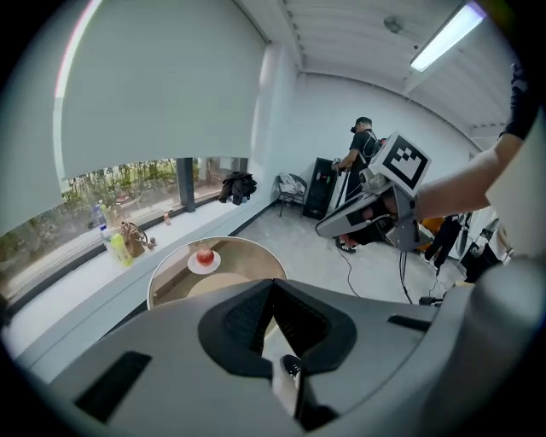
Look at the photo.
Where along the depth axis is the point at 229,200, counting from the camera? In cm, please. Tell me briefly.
The camera sees the point at 229,200 at a depth of 154.4 cm.

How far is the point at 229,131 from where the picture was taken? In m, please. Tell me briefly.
The point at 229,131 is at a depth of 1.182 m.

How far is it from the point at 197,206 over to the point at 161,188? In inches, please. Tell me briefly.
The straight-line distance between the point at 197,206 and the point at 161,188 is 16.3 in.

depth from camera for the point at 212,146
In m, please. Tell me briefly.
From the viewpoint of this photo, the point at 212,146 is 1.070 m away.

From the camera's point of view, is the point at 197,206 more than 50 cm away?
yes

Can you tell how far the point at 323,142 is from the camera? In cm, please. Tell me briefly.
Looking through the camera, the point at 323,142 is about 226.6 cm away.

